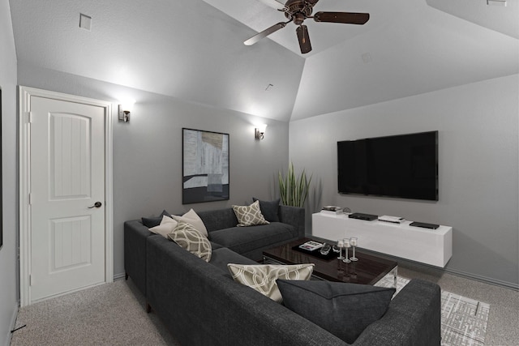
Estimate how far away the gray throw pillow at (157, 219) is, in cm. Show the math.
Edge pixels: (142, 223), (170, 214)
Physical size ≈ 34.9 cm
Size in pixels = √((170 - 142)² + (223 - 214)²) = 29 px
Focal length ≈ 250 px
Distance = focal length · physical size / size in pixels = 250 · 34.9 / 29 = 300.9 cm
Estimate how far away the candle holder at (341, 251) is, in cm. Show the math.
Edge pixels: (340, 239), (341, 260)
Physical size ≈ 21.3 cm
Size in pixels = √((341 - 340)² + (260 - 239)²) = 21 px
Distance = focal length · physical size / size in pixels = 250 · 21.3 / 21 = 253.6 cm
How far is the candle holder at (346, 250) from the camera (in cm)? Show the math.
Edge pixels: (347, 238), (347, 263)
Physical size ≈ 24.4 cm
Size in pixels = 263 - 238 = 25 px
Distance = focal length · physical size / size in pixels = 250 · 24.4 / 25 = 244.0 cm
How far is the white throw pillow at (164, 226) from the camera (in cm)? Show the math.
Edge pixels: (170, 217), (156, 234)
Physical size ≈ 23.0 cm
Size in pixels = √((170 - 156)² + (234 - 217)²) = 22 px
Distance = focal length · physical size / size in pixels = 250 · 23.0 / 22 = 261.4 cm
